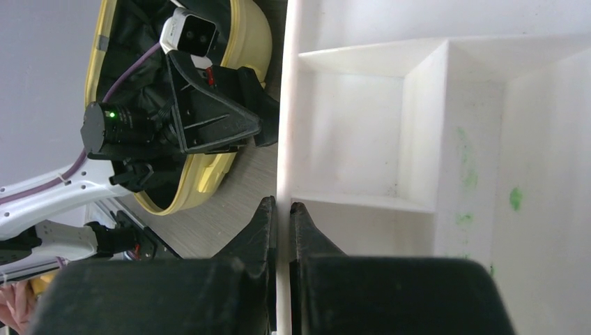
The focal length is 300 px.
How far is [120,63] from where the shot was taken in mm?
670

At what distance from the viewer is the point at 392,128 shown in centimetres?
19.7

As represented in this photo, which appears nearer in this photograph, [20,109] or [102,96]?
[102,96]

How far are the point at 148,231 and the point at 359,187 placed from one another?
28.05 inches

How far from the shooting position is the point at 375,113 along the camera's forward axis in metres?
0.197

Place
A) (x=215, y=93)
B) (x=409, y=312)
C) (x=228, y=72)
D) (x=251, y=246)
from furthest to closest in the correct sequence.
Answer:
(x=228, y=72) > (x=215, y=93) > (x=251, y=246) > (x=409, y=312)

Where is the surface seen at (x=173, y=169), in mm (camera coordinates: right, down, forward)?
(-165, -2, 422)

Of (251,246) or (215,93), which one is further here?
(215,93)

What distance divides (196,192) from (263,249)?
45.0 cm

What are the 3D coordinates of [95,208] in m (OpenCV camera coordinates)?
(-0.611, 0.115, 0.927)

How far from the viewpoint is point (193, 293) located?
32 millimetres

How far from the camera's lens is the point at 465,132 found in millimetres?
193

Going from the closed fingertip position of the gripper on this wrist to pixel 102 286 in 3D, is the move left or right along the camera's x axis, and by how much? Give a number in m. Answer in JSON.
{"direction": "left", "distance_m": 0.017}

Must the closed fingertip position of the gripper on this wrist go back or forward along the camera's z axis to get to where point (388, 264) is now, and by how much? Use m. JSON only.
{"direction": "back", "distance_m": 0.115}

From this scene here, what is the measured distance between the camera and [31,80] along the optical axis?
29.44 inches

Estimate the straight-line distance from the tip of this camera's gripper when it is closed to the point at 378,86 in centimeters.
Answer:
10.5

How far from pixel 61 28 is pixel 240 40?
640mm

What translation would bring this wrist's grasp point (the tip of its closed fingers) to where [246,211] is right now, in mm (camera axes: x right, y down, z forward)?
(-81, 56, 409)

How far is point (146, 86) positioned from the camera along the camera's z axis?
2.275ft

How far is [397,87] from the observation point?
0.196 metres

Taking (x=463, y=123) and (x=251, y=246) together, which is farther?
(x=463, y=123)

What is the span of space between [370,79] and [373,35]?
1.05 inches

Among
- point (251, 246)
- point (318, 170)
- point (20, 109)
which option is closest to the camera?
point (251, 246)

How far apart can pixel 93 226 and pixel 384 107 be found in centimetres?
74.5

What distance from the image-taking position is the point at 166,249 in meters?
0.718

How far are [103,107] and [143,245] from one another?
1.736 ft

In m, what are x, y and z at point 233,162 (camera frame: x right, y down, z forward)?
(-0.111, -0.017, 0.572)
